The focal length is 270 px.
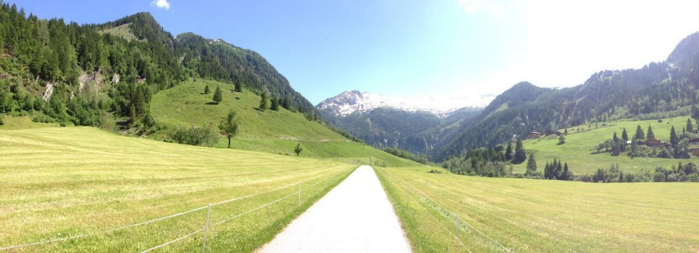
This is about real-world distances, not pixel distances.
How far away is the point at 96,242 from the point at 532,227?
2146 centimetres

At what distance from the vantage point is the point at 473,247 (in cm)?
1077

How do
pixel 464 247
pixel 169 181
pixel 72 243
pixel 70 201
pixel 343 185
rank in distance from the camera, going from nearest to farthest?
pixel 72 243, pixel 464 247, pixel 70 201, pixel 169 181, pixel 343 185

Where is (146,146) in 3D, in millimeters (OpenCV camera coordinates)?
(-37620, 3636, 49031)

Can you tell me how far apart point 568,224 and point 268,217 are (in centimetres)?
2033

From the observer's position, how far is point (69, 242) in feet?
27.3

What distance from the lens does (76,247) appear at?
312 inches

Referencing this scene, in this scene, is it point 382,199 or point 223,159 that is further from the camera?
point 223,159

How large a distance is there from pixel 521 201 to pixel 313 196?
85.3 feet

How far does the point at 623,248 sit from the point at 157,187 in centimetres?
2789

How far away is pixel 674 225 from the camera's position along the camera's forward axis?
1953 cm

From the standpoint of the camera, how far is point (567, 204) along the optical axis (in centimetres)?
3069

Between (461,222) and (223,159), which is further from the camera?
(223,159)

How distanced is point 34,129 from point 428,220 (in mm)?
71260

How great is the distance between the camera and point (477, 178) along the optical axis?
75812 mm

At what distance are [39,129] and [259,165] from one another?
42995 millimetres

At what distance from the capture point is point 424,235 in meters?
12.3

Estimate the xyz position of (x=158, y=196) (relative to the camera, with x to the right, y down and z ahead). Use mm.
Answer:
(-12014, 4387, 16641)

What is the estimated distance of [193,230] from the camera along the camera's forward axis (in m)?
11.1

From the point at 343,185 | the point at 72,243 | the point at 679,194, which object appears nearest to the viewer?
the point at 72,243

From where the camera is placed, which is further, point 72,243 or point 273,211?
point 273,211

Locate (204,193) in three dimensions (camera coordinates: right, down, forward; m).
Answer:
(-10.55, 4.89, 19.30)

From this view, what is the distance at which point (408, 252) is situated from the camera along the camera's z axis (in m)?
9.91
